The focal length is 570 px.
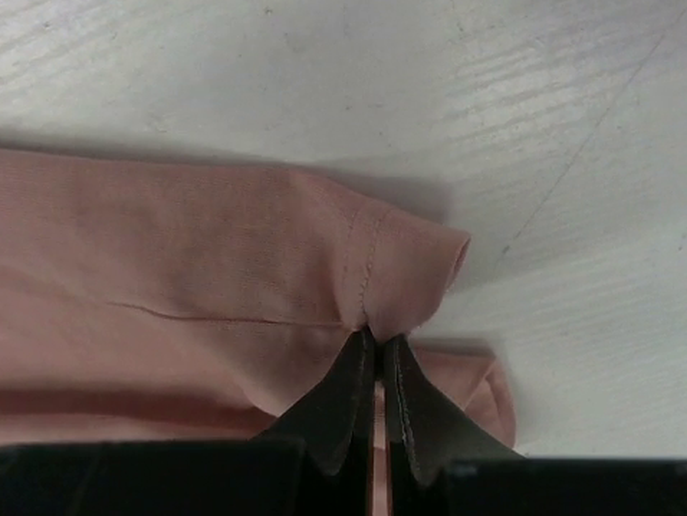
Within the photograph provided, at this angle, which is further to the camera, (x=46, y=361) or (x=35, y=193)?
(x=46, y=361)

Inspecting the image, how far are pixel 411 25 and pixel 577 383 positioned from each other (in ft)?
0.388

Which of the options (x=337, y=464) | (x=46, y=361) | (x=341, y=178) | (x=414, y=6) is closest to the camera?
(x=337, y=464)

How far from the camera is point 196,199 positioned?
0.452ft

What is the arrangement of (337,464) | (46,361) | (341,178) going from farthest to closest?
(46,361) → (341,178) → (337,464)

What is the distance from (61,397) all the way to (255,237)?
3.18 inches

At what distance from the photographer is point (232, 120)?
0.132 metres

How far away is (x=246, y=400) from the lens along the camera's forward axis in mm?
168

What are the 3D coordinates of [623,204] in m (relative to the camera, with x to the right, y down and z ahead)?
(0.071, -0.014, 0.138)

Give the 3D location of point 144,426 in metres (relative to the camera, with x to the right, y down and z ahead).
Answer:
(-0.059, 0.050, 0.169)

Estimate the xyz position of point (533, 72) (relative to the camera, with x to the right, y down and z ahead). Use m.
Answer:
(0.042, -0.041, 0.123)

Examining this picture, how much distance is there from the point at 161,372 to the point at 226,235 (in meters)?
0.051

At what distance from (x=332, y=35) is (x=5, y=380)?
0.440 ft

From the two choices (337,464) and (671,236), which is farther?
(671,236)

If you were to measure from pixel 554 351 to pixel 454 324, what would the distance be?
33 mm

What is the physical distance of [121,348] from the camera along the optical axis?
0.160 meters

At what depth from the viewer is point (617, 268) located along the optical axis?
0.487ft

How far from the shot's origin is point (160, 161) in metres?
0.138

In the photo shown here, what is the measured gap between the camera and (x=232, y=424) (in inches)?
6.72

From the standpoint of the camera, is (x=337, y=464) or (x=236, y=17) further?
(x=236, y=17)

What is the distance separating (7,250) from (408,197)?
10.0 cm

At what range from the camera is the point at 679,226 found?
0.141 m

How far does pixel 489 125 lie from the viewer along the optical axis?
0.130 meters
